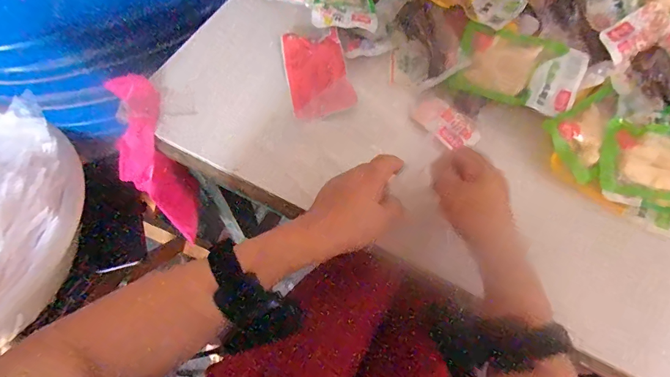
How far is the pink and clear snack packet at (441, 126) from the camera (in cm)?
43.3
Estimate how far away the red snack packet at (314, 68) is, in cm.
46.2
